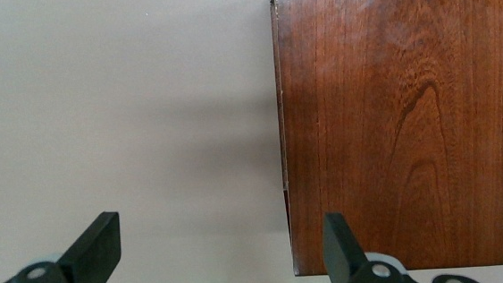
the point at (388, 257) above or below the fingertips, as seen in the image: below
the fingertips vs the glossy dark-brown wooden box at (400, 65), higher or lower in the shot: lower
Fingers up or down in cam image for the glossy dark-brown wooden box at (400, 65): up
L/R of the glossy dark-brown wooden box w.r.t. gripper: right
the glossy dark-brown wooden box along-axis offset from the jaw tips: 8.0 in
